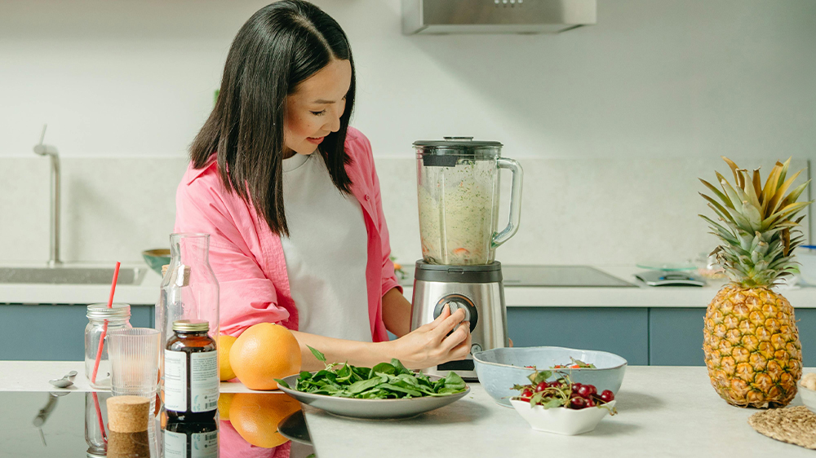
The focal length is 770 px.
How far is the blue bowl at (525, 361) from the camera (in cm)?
106.0
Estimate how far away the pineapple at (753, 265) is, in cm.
105.6
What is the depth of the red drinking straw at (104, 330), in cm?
111.2
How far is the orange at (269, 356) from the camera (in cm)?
111.2
